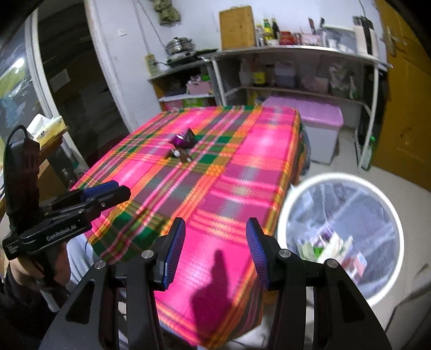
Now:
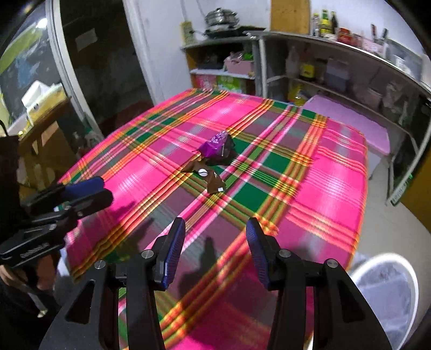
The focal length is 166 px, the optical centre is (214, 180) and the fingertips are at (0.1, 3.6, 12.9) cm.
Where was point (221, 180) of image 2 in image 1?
[188, 155]
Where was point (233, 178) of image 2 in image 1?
[196, 153]
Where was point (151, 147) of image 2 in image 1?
[140, 153]
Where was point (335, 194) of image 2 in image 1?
[264, 148]
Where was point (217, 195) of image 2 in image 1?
[187, 163]
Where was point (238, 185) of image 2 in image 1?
[199, 155]
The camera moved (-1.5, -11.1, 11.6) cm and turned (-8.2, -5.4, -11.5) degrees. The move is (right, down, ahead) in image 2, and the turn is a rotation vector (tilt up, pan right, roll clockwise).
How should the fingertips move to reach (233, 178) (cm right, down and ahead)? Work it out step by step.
In image 1: (196, 153)
Lens distortion: small
Corrected for the turn = (196, 153) rotated by (8.2, 5.4, 11.5) degrees = (220, 127)
Parallax in y = 127 - 178 = -51 px
Pixels from centre = 127 - 180 = -53 px
Depth = (focal length * move down - pixels from centre * move ahead) / parallax = (166 * (-11.1) - (-53) * 11.6) / (-51) = (-1842.6 - (-614.8)) / (-51) = -1227.8 / (-51) = 24.1 cm
Right of the camera = (x - centre x) * depth / focal length = (233 - 214) * 24.1 / 166 = 2.8 cm
Down from the camera = (y - centre y) * depth / focal length = (178 - 180) * 24.1 / 166 = -0.3 cm
Offset = (right, down, depth) - fingertips = (2.8, -0.3, 24.1) - (0.1, 3.6, 12.9) = (2.7, -3.9, 11.2) cm
Between the fingers? no
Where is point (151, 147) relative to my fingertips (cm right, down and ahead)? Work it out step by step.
In image 1: (140, 153)
Lens distortion: too large to triangulate
Depth ≈ 32.0 cm
Right of the camera ≈ -12.9 cm
Down from the camera ≈ -6.8 cm
Offset = (right, down, depth) - fingertips = (-12.9, -6.8, 32.0) - (0.1, 3.6, 12.9) = (-13.0, -10.4, 19.1) cm
Between the fingers? no
